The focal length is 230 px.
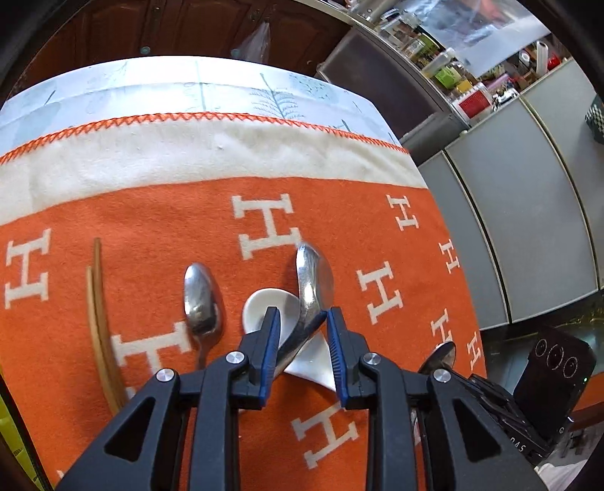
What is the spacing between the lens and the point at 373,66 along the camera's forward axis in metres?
0.601

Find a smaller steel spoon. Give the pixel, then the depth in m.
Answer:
(200,297), 0.105 m

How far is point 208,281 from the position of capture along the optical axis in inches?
4.51

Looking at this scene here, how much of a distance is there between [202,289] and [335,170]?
0.163 metres

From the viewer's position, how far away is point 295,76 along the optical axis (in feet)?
0.860

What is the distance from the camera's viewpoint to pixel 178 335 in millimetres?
104

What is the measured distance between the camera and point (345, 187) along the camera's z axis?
8.16 inches

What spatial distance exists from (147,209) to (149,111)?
0.100m

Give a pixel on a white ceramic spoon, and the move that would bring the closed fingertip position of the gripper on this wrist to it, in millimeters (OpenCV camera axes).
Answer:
(264,305), offset (-20, -8, -6)

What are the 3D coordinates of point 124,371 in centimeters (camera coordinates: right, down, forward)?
(-9.0, 5.8, 8.2)

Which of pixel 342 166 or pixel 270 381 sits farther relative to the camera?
pixel 342 166

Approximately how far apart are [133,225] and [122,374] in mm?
83

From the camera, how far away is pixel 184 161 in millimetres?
136

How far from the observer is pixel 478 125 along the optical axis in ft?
1.382

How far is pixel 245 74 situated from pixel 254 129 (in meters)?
0.118

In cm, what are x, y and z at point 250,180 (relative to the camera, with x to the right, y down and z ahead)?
(-3.6, -5.4, 15.8)

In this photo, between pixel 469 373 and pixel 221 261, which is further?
pixel 469 373

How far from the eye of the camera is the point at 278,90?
22.5 cm

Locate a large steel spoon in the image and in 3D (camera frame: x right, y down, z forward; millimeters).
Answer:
(313,280), at (7, 13, 123)

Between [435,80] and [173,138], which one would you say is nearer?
[173,138]
